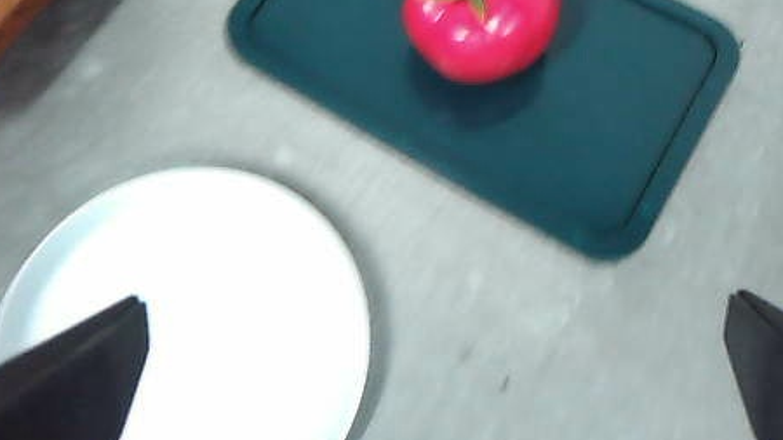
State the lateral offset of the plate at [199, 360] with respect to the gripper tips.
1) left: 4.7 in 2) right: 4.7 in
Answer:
1
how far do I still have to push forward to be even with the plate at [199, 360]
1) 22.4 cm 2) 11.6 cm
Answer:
1
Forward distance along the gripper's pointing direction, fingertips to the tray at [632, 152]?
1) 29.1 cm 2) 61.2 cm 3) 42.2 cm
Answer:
1
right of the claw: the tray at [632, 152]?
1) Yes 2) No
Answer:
1
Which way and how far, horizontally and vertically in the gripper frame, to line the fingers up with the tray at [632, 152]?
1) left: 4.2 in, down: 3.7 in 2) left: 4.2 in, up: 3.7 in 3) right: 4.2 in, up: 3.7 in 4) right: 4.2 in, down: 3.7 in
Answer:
4
